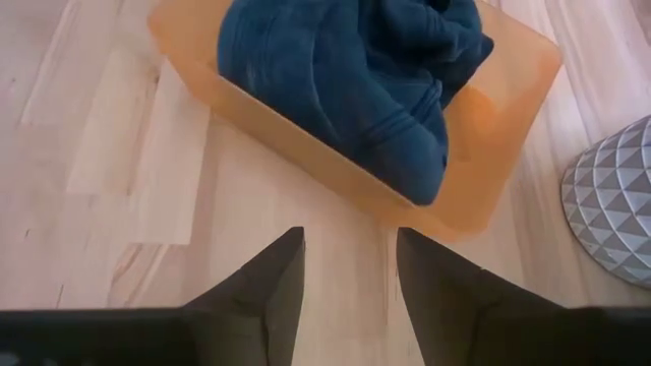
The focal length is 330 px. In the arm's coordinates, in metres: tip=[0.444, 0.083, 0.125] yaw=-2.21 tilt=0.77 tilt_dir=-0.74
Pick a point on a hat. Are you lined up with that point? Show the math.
Hat: pixel (346, 70)
Where the gripper would land if lowered straight down: (320, 285)
Error right in the image ≈ 0.008 m
Error up in the image ≈ 0.123 m
Image right, in the arm's axes = (cos(yaw), sin(yaw)) = (cos(-2.21), sin(-2.21)) = (-0.597, -0.803)
Image up, in the arm's axes = (-sin(yaw), cos(yaw)) = (0.803, -0.597)
Move = error right × image right + error up × image up = 0.008 × (-0.597, -0.803) + 0.123 × (0.803, -0.597) = (0.094, -0.080) m
Goal = tip + move = (0.444, 0.083) + (0.094, -0.080) = (0.538, 0.003) m
Distance to move = √(0.094² + (-0.080)²) = 0.123 m
Lined up (within 0.02 m)? 0.123 ≥ 0.02, so no
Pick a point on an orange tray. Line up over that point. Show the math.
Orange tray: pixel (509, 82)
Where the gripper would land if lowered straight down: (320, 285)
Error right in the image ≈ 0.178 m
Error up in the image ≈ 0.187 m
Image right, in the arm's axes = (cos(yaw), sin(yaw)) = (cos(-2.21), sin(-2.21)) = (-0.597, -0.803)
Image up, in the arm's axes = (-sin(yaw), cos(yaw)) = (0.803, -0.597)
Move = error right × image right + error up × image up = 0.178 × (-0.597, -0.803) + 0.187 × (0.803, -0.597) = (0.044, -0.255) m
Goal = tip + move = (0.444, 0.083) + (0.044, -0.255) = (0.488, -0.172) m
Distance to move = √(0.044² + (-0.255)²) = 0.259 m
Lined up before moving (within 0.02 m)? 0.259 ≥ 0.02, so no
